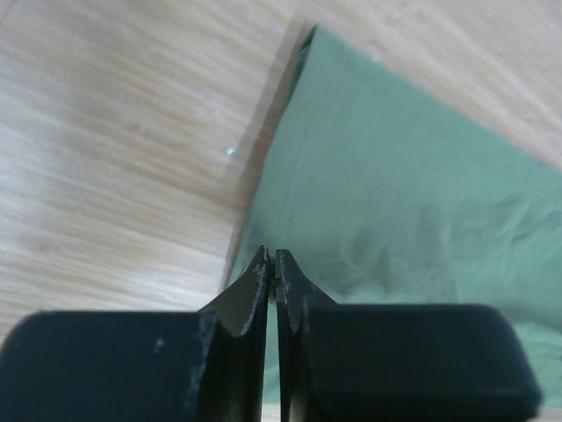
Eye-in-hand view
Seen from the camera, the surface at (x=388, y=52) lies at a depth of 0.20 m.
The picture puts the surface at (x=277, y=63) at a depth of 0.18 m.
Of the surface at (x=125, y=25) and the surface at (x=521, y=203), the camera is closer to the surface at (x=125, y=25).
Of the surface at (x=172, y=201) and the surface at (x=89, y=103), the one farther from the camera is the surface at (x=172, y=201).
